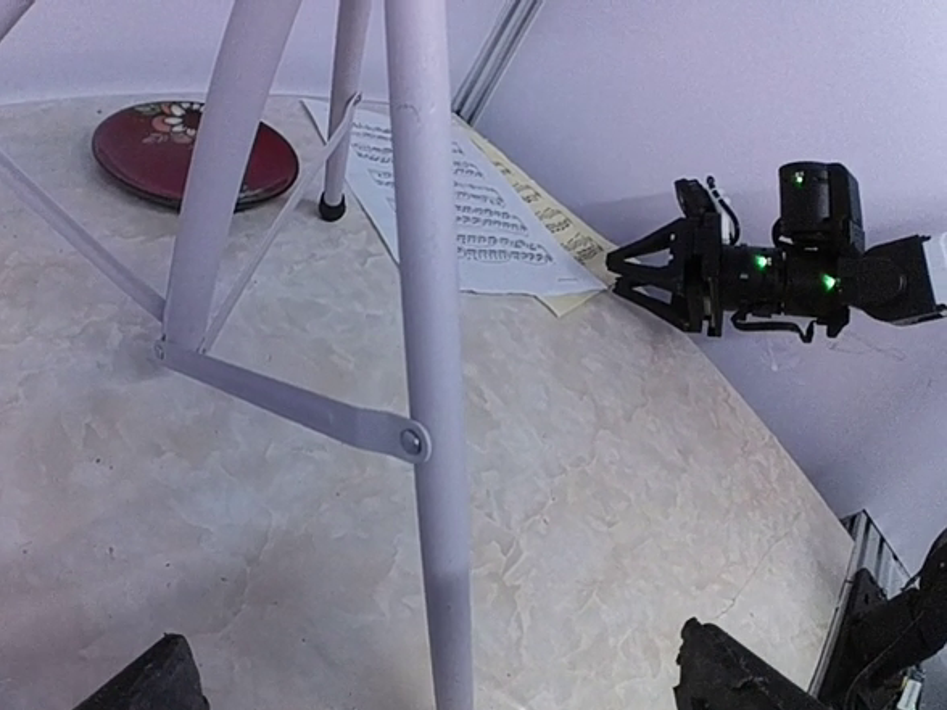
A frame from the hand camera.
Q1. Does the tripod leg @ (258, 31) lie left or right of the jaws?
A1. left

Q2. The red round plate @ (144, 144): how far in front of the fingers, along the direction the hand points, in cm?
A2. 34.6 cm

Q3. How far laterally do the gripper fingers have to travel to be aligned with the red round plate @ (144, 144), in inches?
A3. left by 8.6 in

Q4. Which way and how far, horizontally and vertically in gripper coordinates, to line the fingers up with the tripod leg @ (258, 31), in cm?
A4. left by 5.0 cm, up by 11.8 cm

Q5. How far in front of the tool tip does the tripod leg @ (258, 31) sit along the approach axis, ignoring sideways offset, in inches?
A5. 4.0 in

